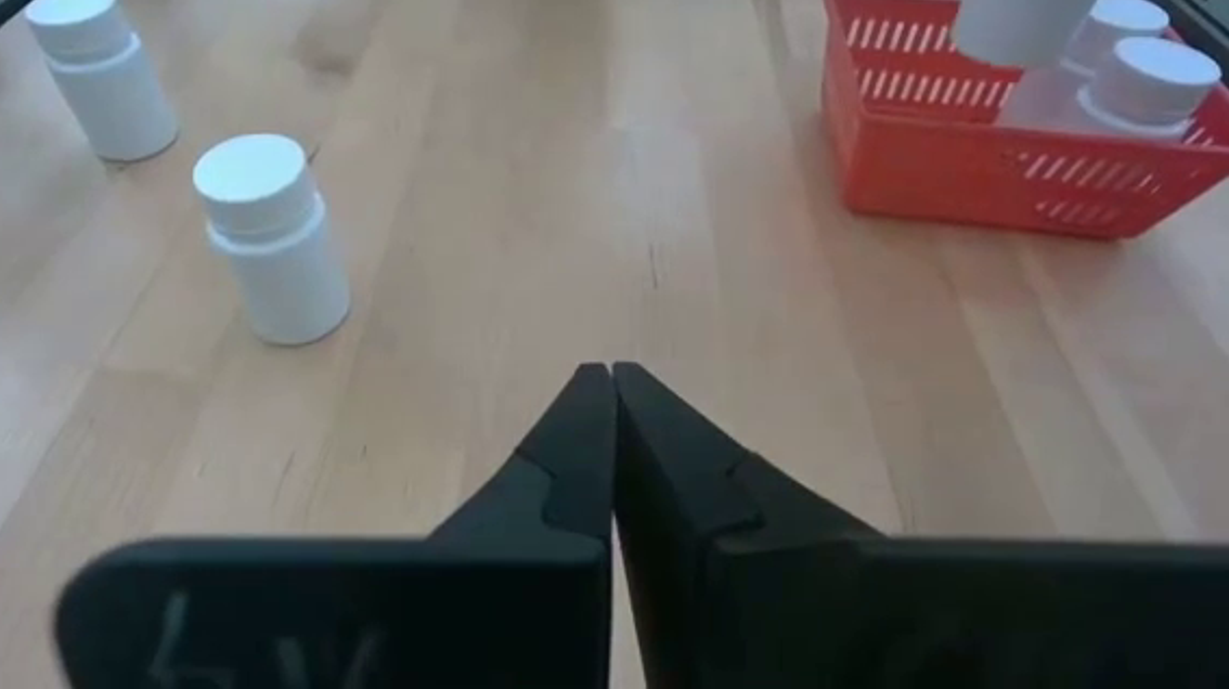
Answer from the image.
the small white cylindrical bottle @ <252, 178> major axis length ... 3 in
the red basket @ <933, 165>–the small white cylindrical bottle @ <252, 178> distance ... 10 in
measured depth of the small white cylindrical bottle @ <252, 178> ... 9 in
